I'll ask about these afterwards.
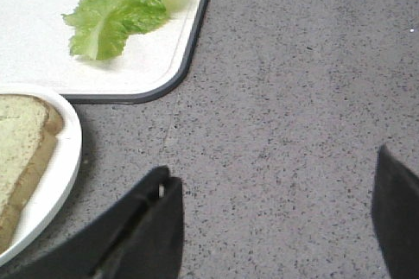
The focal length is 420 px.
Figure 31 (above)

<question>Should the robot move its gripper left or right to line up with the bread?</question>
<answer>left</answer>
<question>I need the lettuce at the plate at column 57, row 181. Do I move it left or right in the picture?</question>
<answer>left</answer>
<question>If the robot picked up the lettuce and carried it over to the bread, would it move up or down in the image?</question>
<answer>down</answer>
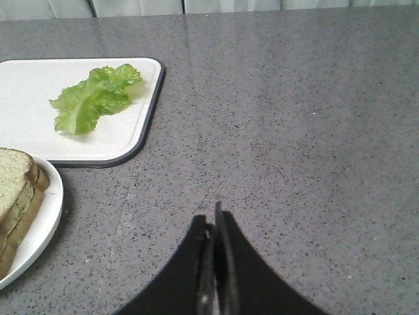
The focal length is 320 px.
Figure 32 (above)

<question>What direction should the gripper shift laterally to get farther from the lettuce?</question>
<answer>right</answer>
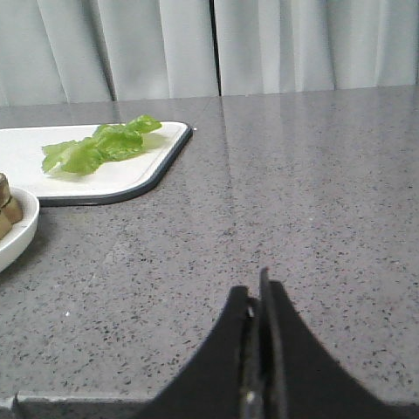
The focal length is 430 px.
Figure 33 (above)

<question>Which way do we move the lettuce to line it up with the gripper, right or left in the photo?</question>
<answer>right</answer>
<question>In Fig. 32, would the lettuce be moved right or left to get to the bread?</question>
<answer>left</answer>
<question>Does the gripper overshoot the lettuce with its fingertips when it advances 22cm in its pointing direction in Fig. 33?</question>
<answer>no</answer>
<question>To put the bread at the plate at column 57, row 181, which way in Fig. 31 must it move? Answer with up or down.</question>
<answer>down</answer>
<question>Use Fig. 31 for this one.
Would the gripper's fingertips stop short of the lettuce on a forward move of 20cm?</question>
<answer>yes</answer>
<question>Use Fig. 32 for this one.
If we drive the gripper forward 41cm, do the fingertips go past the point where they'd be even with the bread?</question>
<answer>yes</answer>
